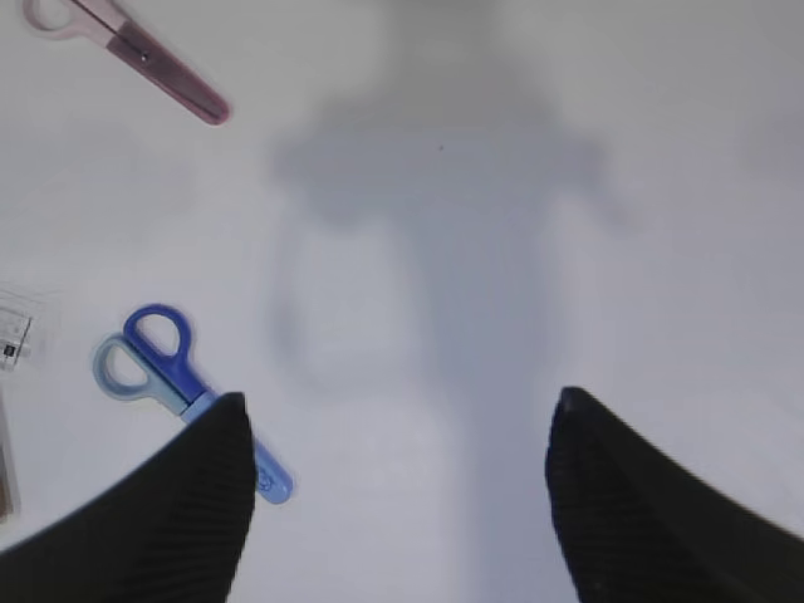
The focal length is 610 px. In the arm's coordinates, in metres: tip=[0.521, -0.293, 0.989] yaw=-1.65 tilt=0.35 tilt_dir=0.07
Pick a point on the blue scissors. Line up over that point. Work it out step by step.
Blue scissors: at (171, 383)
Going straight down, the gripper lands at: (412, 298)
Error right in the picture ≈ -0.123 m
Error up in the picture ≈ -0.043 m
Picture right, in the arm's axes = (cos(yaw), sin(yaw)) = (cos(-1.65), sin(-1.65)) = (-0.079, -0.997)
Picture up, in the arm's axes = (-sin(yaw), cos(yaw)) = (0.997, -0.079)
Move = error right × picture right + error up × picture up = -0.123 × (-0.079, -0.997) + (-0.043) × (0.997, -0.079) = (-0.033, 0.126) m
New position = tip + move = (0.521, -0.293) + (-0.033, 0.126) = (0.488, -0.167) m
Length of the move = √((-0.033)² + 0.126²) = 0.130 m
Lined up before moving (within 0.02 m)? 0.130 ≥ 0.02, so no
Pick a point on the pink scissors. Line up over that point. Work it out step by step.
Pink scissors: at (96, 19)
Going straight down, the gripper lands at: (412, 298)
Error right in the picture ≈ -0.163 m
Error up in the picture ≈ 0.144 m
Picture right, in the arm's axes = (cos(yaw), sin(yaw)) = (cos(-1.65), sin(-1.65)) = (-0.079, -0.997)
Picture up, in the arm's axes = (-sin(yaw), cos(yaw)) = (0.997, -0.079)
Move = error right × picture right + error up × picture up = -0.163 × (-0.079, -0.997) + 0.144 × (0.997, -0.079) = (0.156, 0.151) m
New position = tip + move = (0.521, -0.293) + (0.156, 0.151) = (0.677, -0.142) m
Length of the move = √(0.156² + 0.151²) = 0.217 m
Lined up before moving (within 0.02 m)? 0.217 ≥ 0.02, so no
